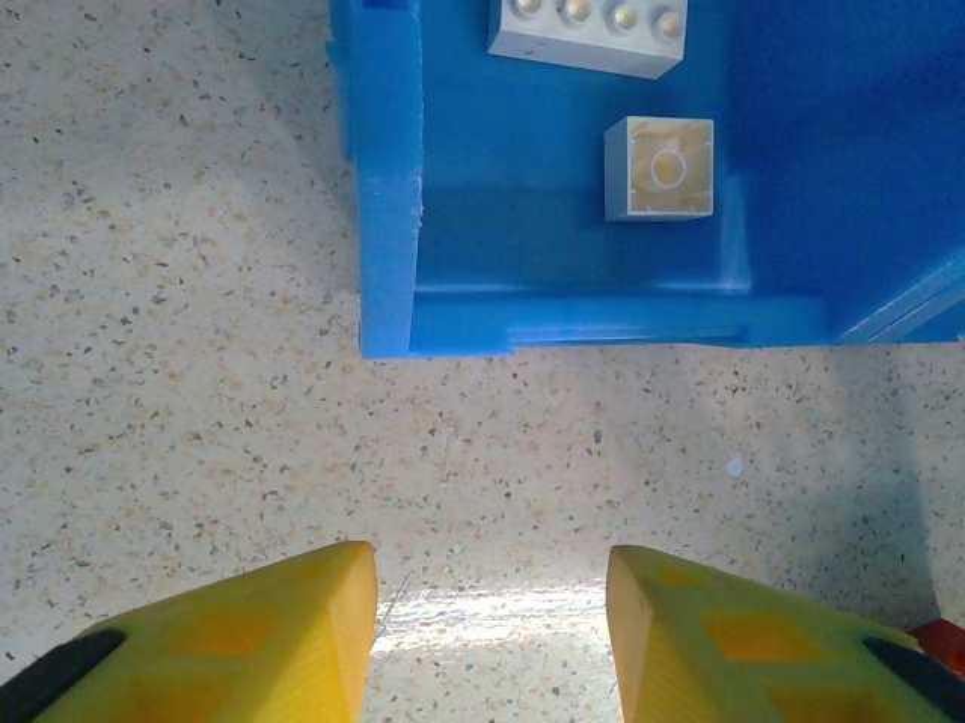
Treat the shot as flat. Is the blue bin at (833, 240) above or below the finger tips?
above

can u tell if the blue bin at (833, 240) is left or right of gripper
right

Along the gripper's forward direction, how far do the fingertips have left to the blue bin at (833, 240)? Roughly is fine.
approximately 11 centimetres

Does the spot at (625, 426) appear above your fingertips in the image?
yes

